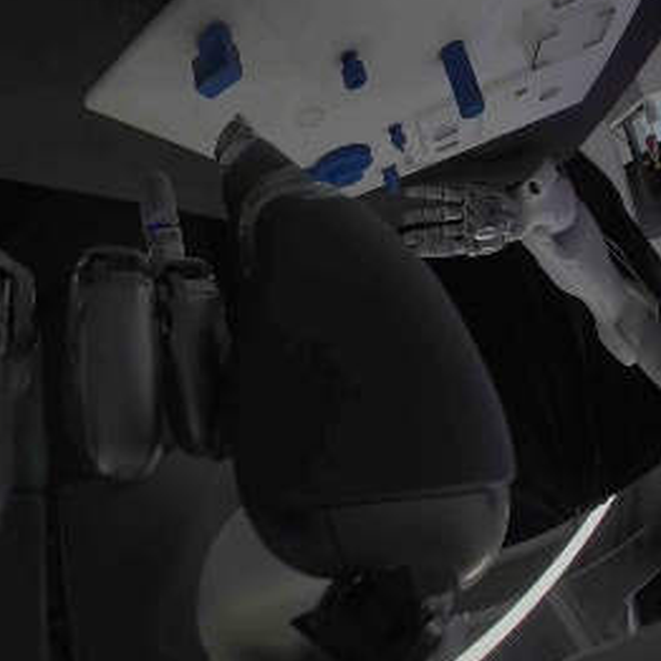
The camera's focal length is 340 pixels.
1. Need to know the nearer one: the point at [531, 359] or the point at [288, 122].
The point at [288, 122].
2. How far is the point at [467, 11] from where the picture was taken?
Close to 15.1 centimeters.
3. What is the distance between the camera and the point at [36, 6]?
That's 7.6 centimeters.
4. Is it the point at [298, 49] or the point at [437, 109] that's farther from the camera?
It would be the point at [437, 109].
